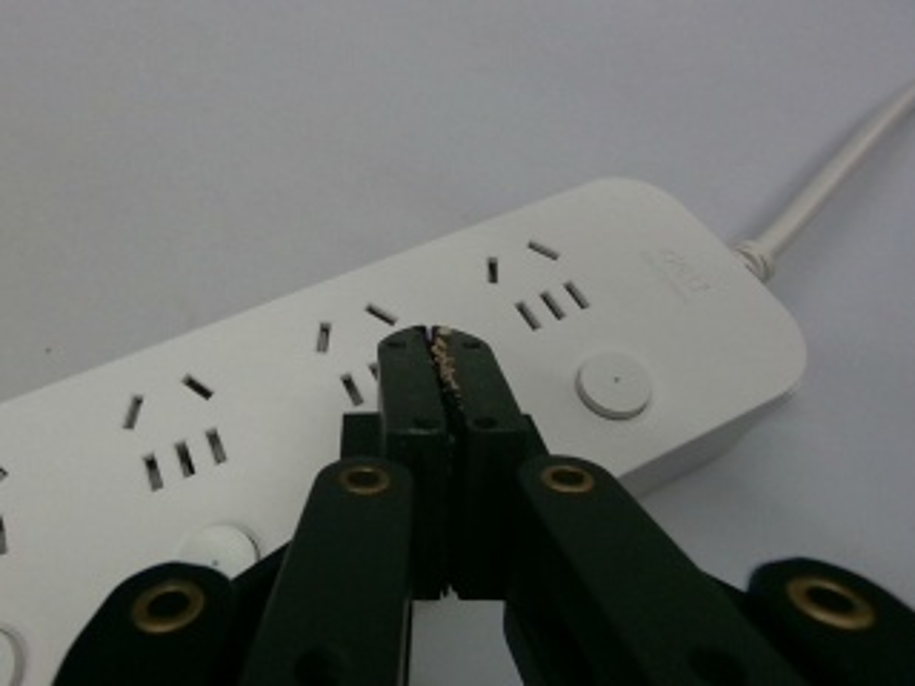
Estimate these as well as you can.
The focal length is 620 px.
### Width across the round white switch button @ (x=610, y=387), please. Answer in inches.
0.5 in.

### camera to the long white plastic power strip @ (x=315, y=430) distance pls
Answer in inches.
4.7 in.

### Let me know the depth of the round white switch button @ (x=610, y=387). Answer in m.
0.122 m.

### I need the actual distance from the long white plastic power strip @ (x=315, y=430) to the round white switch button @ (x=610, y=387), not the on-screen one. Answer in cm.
5.8 cm.

